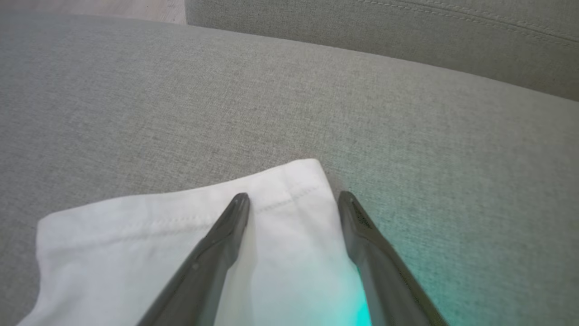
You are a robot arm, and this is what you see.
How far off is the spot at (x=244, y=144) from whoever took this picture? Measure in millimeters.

109 mm

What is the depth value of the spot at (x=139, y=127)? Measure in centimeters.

11.5 cm

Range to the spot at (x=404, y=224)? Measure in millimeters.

91 mm

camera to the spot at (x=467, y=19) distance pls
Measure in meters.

0.201 m

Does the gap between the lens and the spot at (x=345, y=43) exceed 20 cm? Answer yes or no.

yes

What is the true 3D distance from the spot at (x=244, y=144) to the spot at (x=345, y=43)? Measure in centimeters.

20.8 cm

